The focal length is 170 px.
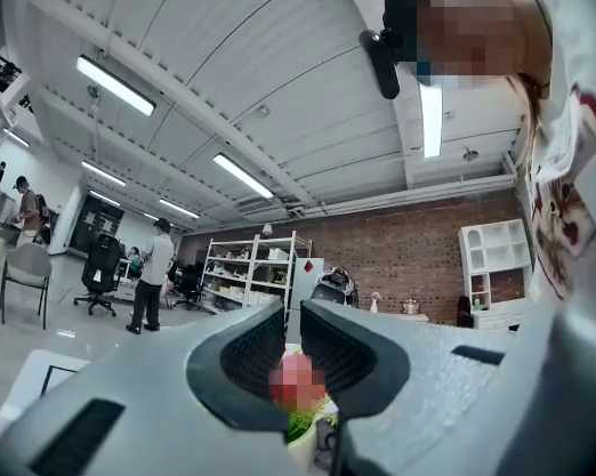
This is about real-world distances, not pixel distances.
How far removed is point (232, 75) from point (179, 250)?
241.64 inches

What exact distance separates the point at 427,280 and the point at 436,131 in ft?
6.976

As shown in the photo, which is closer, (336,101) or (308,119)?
(336,101)

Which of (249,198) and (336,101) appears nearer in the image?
(336,101)

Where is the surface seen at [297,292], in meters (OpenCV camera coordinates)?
(-0.006, 0.913, 2.836)

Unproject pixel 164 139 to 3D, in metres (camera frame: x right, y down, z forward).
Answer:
(-2.328, -1.664, 2.229)

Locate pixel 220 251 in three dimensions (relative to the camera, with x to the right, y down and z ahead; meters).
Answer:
(-2.317, 0.448, 4.945)

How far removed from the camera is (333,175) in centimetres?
290.9

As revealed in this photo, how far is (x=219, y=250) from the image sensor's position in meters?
4.966

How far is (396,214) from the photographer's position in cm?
289.7

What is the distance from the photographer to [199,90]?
56.47 inches

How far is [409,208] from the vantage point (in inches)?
109.68

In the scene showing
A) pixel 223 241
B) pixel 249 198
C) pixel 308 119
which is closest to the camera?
pixel 308 119

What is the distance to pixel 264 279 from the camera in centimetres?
402.3

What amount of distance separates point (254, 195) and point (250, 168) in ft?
3.344

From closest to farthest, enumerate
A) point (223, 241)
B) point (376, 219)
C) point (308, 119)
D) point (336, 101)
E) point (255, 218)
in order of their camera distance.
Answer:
point (336, 101), point (308, 119), point (376, 219), point (255, 218), point (223, 241)

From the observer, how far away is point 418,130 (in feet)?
5.641

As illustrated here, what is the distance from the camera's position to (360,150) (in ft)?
7.410

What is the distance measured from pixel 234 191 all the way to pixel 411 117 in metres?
3.705

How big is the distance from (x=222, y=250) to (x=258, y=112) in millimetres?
4113

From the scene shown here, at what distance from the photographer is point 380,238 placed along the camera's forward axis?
9.738ft

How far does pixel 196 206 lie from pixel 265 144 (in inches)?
143.58
